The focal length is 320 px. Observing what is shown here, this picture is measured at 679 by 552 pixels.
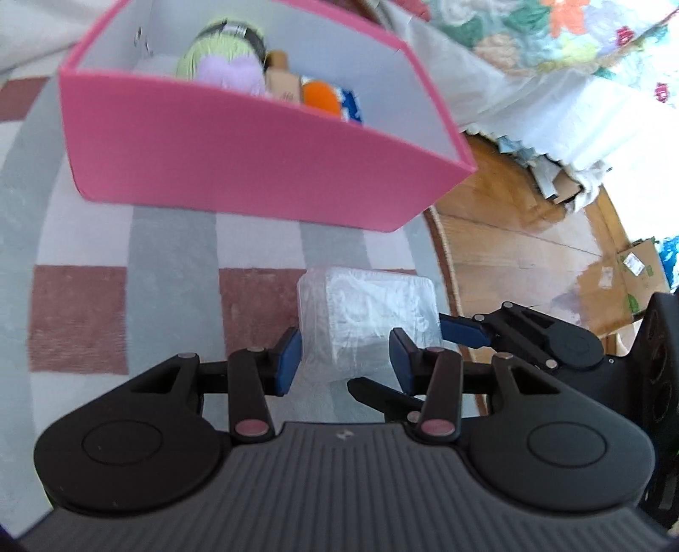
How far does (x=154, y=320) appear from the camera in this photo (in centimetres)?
16.9

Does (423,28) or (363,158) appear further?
(423,28)

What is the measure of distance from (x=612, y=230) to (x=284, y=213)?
2.175 meters

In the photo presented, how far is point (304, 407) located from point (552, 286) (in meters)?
0.545

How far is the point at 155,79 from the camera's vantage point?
0.354 feet

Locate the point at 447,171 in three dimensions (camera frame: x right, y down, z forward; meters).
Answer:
(0.079, -0.069, 0.224)

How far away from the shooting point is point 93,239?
0.533ft

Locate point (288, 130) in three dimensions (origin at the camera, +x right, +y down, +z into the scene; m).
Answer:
(-0.030, -0.073, 0.161)

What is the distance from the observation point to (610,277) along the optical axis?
102.8cm

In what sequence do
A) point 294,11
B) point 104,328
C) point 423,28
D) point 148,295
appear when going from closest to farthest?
point 104,328
point 148,295
point 294,11
point 423,28

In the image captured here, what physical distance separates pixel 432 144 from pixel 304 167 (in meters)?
0.138

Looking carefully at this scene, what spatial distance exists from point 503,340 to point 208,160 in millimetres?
212

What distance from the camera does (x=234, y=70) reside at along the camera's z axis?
179mm

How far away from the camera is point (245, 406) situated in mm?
68

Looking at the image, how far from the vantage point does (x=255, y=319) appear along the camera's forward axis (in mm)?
205

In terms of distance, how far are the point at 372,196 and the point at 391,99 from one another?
15.4 cm

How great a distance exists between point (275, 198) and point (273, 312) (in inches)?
3.16

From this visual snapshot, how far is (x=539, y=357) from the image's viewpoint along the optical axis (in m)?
0.155

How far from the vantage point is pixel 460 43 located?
310 millimetres

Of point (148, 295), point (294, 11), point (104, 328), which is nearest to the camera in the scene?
point (104, 328)

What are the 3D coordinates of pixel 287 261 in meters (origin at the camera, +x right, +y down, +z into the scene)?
(-0.042, -0.001, 0.238)

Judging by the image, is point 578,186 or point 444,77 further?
point 578,186

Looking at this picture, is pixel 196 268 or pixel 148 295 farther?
pixel 196 268
